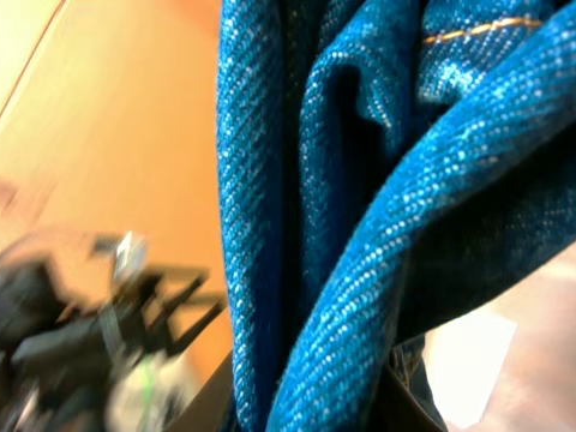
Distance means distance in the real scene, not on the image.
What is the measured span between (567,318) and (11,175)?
1.003m

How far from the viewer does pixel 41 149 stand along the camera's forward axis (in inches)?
33.50

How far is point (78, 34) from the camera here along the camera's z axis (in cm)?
84.0

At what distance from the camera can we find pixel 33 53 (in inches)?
32.22

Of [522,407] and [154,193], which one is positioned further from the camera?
[154,193]

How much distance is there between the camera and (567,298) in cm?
42.0

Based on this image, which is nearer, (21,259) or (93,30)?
(21,259)

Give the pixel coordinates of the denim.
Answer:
(321, 241)

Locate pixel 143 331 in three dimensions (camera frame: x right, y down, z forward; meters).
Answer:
(-0.151, 0.122, 0.415)

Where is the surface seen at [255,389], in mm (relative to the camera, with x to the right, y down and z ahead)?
(-6, 30, 68)

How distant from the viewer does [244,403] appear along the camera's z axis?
0.063m

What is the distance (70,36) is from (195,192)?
0.420m

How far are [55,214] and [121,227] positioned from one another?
0.446 ft

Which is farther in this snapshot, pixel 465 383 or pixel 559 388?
pixel 465 383

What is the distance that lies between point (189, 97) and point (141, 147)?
6.38 inches

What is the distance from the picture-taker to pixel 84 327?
0.404 m

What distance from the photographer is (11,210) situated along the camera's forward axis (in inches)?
33.06

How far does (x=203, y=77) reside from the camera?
0.939 meters
